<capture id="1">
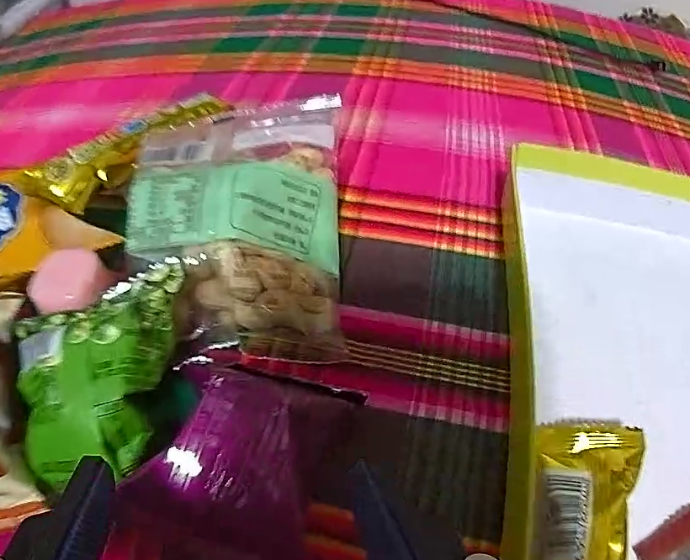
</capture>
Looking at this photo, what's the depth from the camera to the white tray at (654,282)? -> 197 millimetres
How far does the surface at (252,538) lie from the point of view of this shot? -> 120 millimetres
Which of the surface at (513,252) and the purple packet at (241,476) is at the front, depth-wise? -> the purple packet at (241,476)
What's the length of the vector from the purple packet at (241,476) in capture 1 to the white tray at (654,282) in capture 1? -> 185 millimetres
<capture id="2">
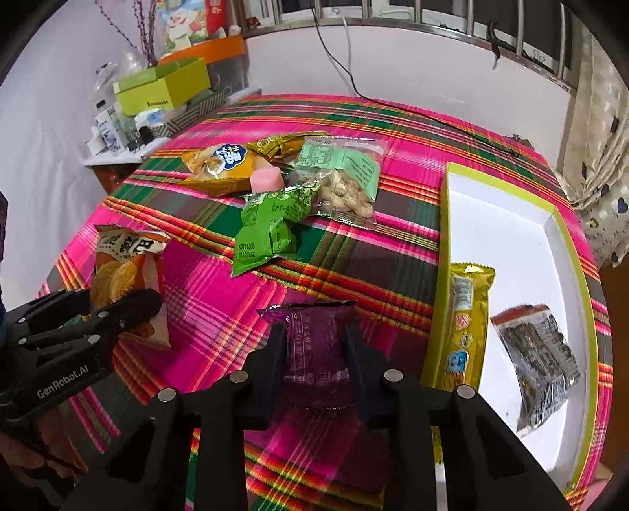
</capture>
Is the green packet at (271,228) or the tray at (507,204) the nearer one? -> the green packet
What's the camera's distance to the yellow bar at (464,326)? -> 116 millimetres
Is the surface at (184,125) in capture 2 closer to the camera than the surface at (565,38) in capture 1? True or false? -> false
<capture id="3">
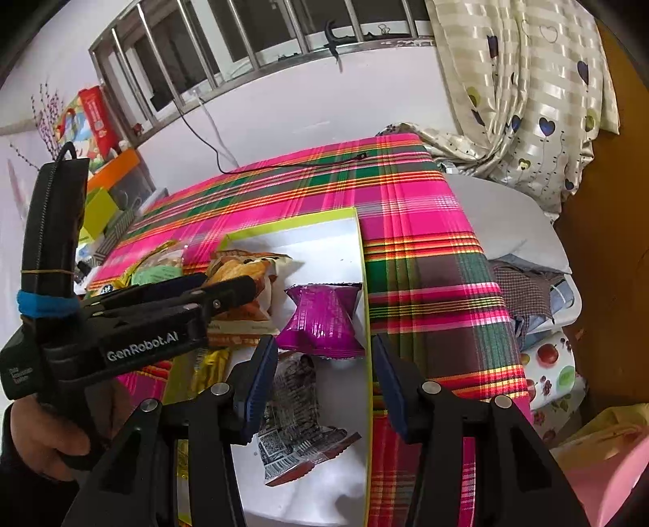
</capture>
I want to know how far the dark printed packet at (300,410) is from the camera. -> 129 millimetres
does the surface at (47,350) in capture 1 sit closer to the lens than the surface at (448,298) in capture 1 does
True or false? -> true
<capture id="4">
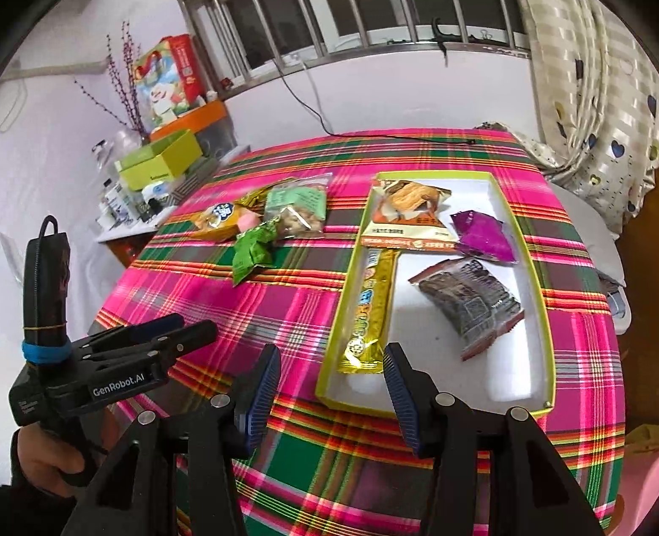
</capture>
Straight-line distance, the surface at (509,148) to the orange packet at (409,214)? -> 375 millimetres
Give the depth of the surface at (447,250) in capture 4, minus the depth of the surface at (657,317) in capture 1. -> 30 millimetres
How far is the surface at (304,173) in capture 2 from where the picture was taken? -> 189 millimetres
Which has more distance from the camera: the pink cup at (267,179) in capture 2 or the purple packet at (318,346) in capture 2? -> the pink cup
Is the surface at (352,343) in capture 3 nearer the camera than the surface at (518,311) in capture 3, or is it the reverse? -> the surface at (352,343) in capture 3
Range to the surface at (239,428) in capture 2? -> 57 millimetres
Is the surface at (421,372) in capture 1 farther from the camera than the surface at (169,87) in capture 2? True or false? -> false
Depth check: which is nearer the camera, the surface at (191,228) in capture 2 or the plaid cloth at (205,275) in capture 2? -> the plaid cloth at (205,275) in capture 2
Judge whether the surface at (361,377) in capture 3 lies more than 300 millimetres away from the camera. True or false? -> false
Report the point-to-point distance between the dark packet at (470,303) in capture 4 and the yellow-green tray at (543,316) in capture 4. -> 58 millimetres
